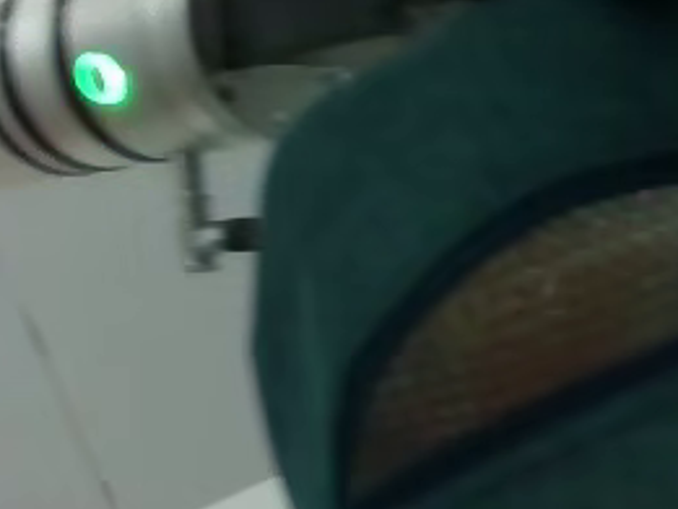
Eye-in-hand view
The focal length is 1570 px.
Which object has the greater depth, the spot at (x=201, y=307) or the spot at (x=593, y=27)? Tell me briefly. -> That would be the spot at (x=201, y=307).
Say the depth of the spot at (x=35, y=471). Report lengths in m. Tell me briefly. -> Somewhere near 1.36m.
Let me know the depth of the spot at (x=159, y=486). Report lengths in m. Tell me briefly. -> 1.38m, roughly.
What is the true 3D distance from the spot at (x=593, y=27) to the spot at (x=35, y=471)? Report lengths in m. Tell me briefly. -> approx 1.16m
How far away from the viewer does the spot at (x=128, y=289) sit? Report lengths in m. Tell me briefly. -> Approximately 1.35m.
